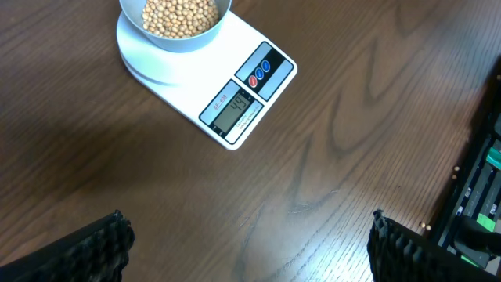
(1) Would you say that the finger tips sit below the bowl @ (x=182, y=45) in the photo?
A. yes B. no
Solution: A
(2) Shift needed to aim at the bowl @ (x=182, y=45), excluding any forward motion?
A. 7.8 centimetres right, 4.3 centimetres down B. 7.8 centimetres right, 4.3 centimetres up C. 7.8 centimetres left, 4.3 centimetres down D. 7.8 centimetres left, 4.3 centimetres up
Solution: D
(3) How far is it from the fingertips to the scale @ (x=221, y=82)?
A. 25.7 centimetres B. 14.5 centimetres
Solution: A
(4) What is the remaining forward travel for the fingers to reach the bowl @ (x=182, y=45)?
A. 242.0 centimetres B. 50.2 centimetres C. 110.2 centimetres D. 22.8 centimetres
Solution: D
